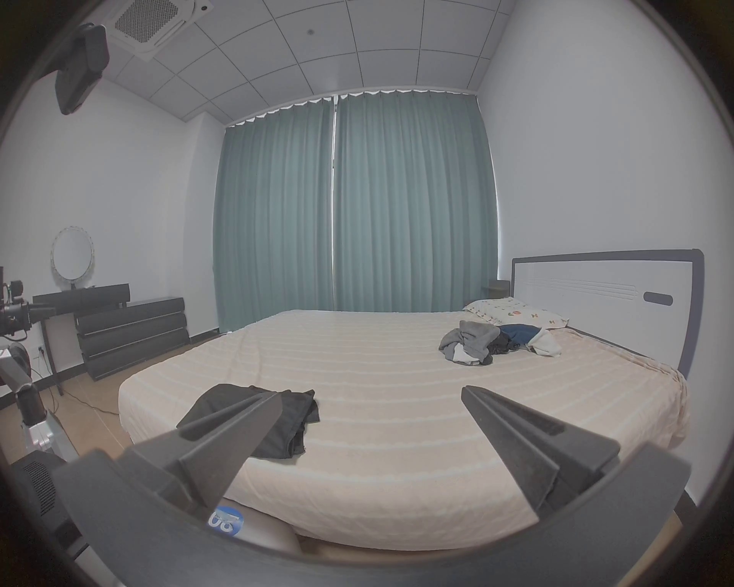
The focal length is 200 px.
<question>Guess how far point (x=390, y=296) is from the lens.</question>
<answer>Maybe 1.96 m.</answer>
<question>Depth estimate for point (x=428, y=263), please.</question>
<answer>That's 1.87 m.</answer>
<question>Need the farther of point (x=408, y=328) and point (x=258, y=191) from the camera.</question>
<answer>The farther one is point (x=258, y=191).</answer>
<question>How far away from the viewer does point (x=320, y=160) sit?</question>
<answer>Somewhere near 1.87 m.</answer>
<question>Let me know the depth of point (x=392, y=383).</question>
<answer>I'd say 0.58 m.</answer>
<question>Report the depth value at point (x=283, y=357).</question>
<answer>0.76 m or so.</answer>
